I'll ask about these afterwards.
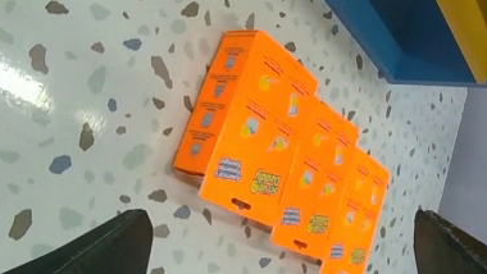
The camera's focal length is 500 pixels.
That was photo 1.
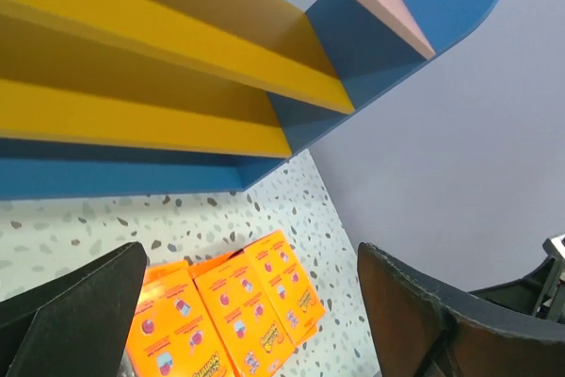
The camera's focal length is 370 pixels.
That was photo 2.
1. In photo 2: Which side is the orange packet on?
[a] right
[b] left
[b]
